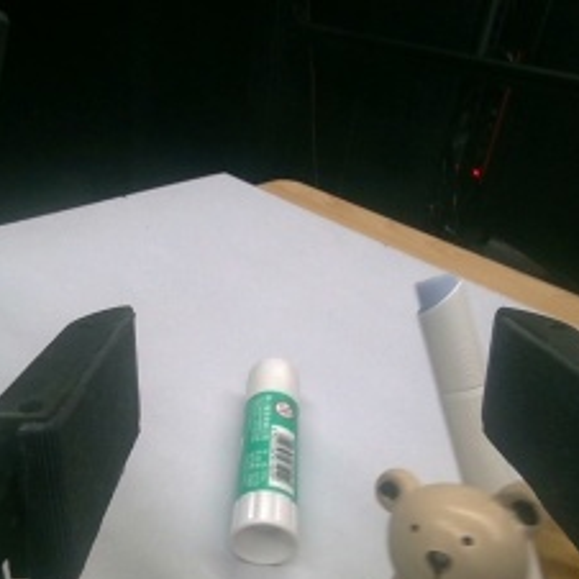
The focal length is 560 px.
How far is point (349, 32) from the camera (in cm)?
123.0
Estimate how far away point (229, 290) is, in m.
0.378
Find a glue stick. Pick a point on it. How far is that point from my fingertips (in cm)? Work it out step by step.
Where the fingertips would meet: at (296, 340), depth ≈ 11.2 cm
Glue stick: at (265, 511), depth ≈ 19.9 cm
Forward = object depth − fingertip depth = 19.9 − 11.2 = 8.7 cm
Right of the fingertips ≈ -0.4 cm
Down from the fingertips ≈ 6.6 cm
Total distance = √(forward² + right² + down²) = √(8.7² + (-0.4)² + 6.6²) = 10.9 cm
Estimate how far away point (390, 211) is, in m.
1.515
